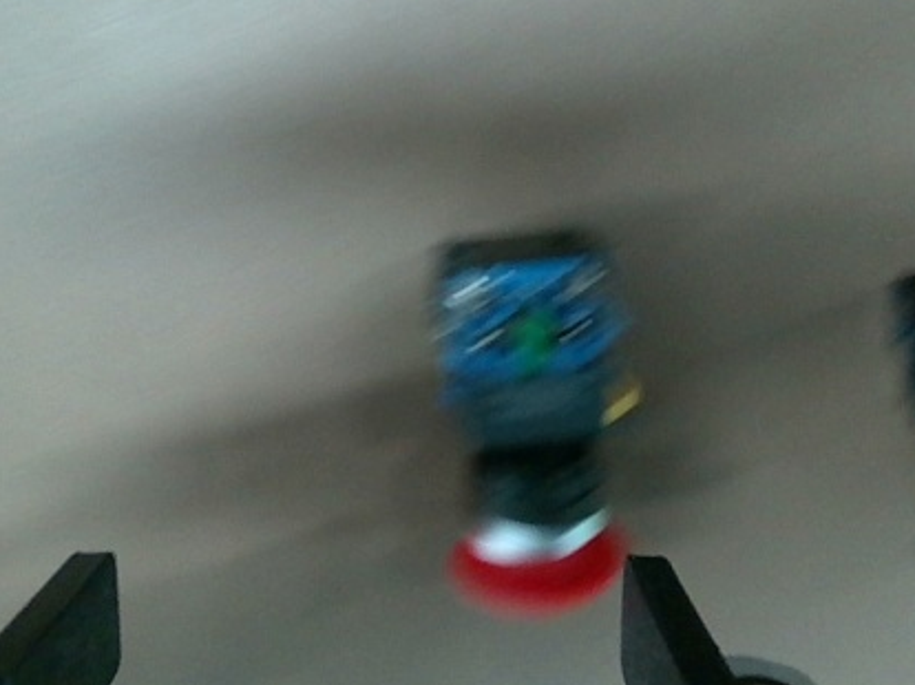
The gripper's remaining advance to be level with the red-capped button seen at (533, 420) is 19mm.
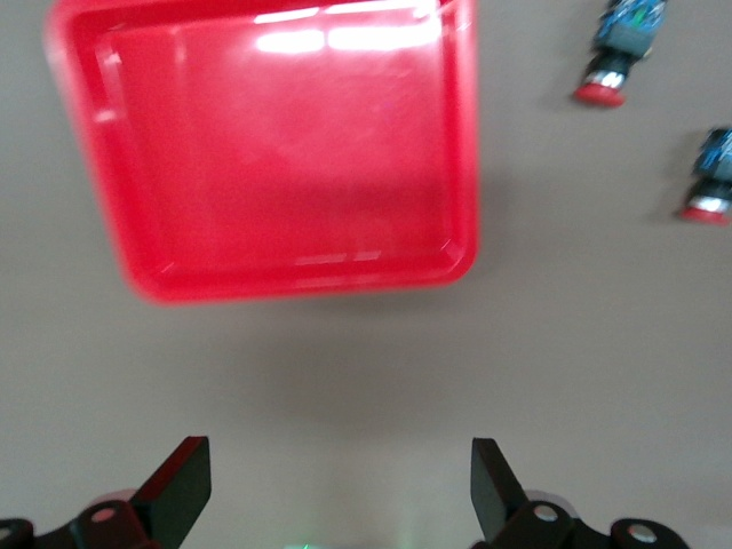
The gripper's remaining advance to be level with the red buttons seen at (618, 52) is 198mm.
